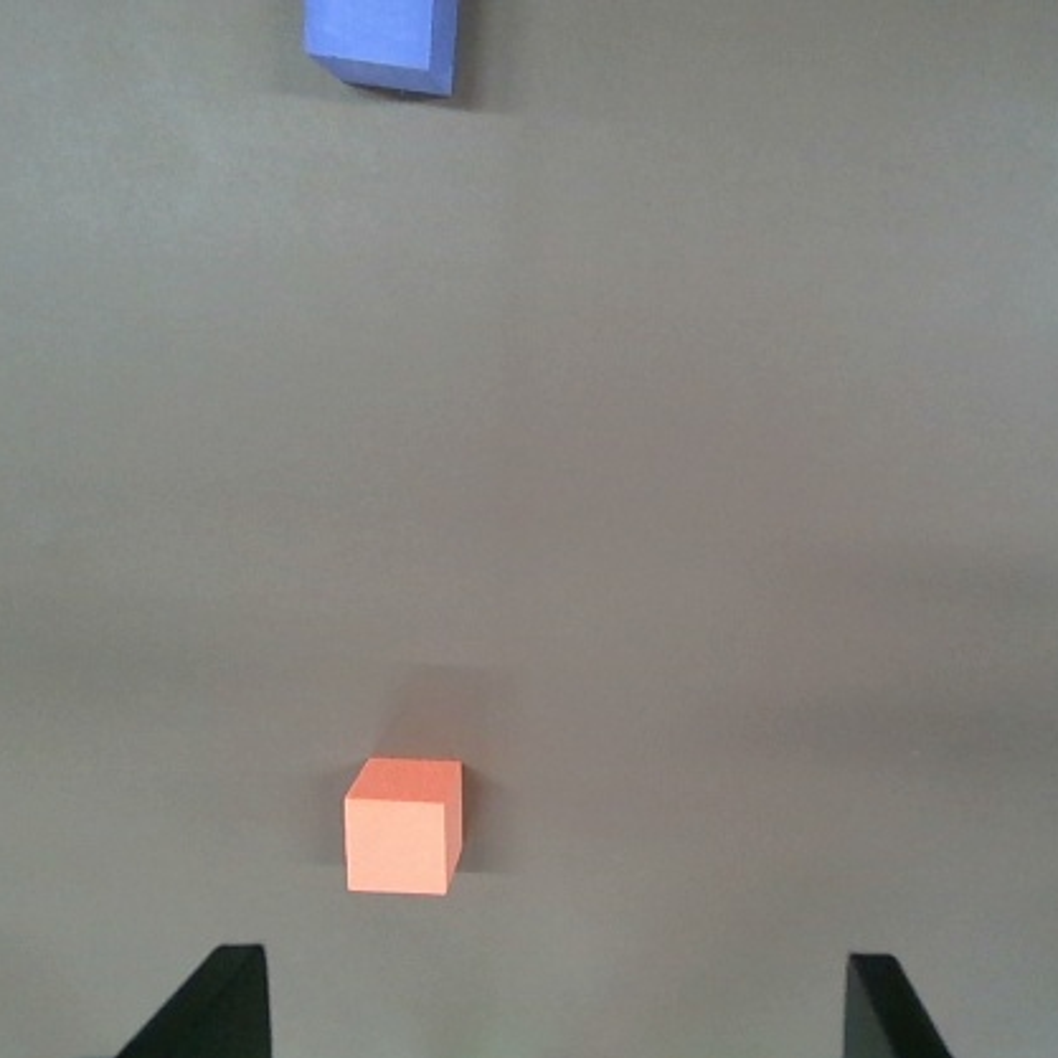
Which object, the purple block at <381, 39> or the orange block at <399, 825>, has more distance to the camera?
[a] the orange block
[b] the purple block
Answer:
a
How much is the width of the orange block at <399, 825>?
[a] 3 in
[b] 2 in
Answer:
a
